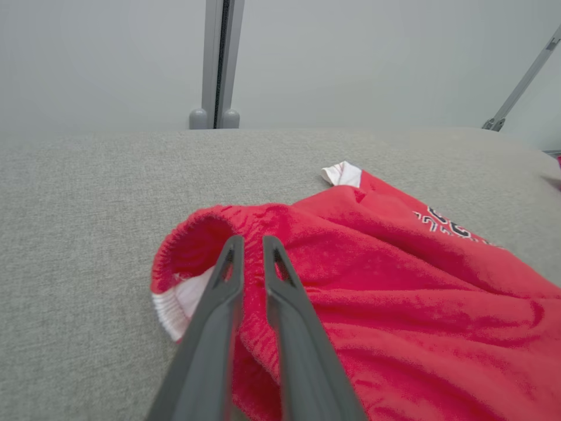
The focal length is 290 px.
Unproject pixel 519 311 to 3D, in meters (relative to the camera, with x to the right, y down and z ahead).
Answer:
(0.114, 0.049, 0.144)

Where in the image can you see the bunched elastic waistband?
[202,234]

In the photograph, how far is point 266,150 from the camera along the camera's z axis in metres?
0.285

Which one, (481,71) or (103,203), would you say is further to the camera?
(481,71)

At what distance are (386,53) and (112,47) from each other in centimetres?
58.2

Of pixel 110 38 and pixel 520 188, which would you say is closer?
pixel 520 188

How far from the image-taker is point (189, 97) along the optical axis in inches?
22.51

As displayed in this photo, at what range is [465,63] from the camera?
79.9cm

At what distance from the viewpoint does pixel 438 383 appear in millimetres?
107

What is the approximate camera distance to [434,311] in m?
0.133

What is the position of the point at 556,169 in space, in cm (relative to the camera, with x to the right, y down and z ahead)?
(39.6, -5.9, 42.7)

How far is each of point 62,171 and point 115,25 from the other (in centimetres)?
36.5

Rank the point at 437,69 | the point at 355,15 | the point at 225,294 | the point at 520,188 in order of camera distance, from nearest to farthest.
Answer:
the point at 225,294
the point at 520,188
the point at 355,15
the point at 437,69

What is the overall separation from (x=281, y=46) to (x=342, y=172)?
449 millimetres

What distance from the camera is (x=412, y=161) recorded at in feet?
1.070

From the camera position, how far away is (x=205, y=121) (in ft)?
2.017

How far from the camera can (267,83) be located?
622 mm
